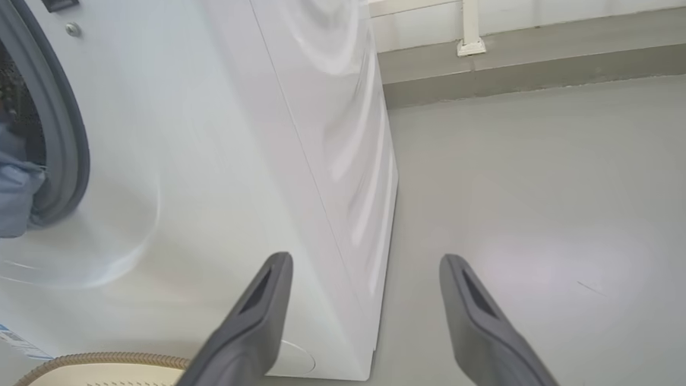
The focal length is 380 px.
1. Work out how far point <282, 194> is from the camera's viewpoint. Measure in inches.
10 in
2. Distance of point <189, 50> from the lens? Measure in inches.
8 in
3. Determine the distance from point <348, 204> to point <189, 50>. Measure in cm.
23 cm
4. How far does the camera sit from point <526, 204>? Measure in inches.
24 in
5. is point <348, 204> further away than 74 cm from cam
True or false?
false
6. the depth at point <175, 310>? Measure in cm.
38 cm
